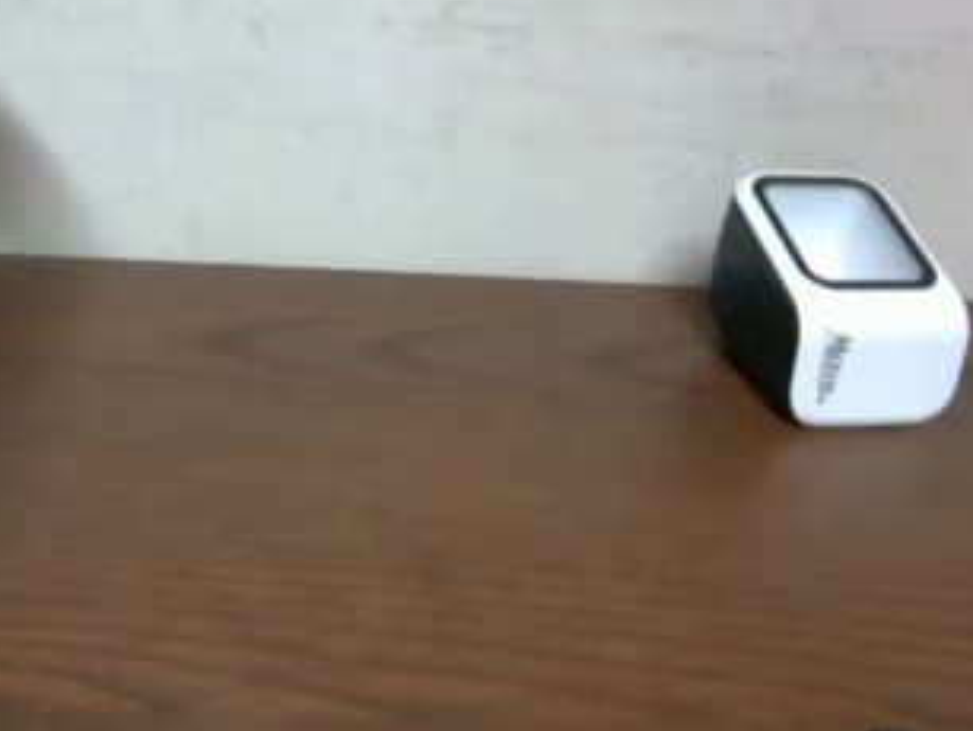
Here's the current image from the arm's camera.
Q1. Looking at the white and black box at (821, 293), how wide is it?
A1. Around 11.7 centimeters.

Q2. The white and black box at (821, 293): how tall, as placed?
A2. Around 8.6 centimeters.

